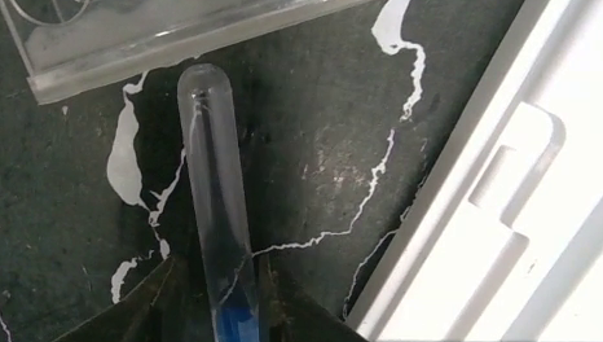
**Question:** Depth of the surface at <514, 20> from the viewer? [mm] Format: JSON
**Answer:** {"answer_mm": 135}

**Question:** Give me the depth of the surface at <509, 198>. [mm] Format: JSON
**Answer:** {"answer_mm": 136}

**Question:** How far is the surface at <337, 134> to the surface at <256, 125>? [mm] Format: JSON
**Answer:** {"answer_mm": 20}

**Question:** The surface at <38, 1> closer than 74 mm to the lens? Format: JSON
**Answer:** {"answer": false}

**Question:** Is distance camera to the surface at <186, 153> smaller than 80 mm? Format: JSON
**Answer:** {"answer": false}

